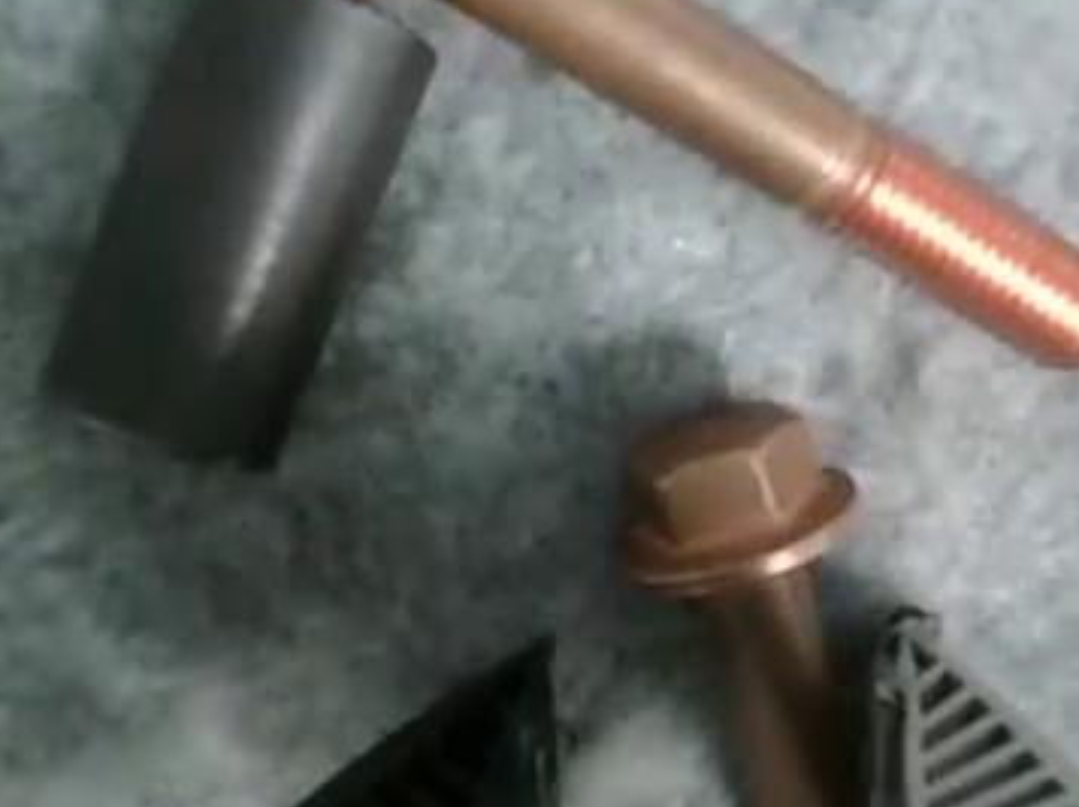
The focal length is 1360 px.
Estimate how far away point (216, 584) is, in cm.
11.2
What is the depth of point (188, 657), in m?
0.11
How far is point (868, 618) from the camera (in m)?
0.12
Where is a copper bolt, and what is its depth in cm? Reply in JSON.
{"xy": [775, 675], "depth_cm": 11.3}
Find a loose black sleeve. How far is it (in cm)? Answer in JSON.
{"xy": [243, 213], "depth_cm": 9.6}
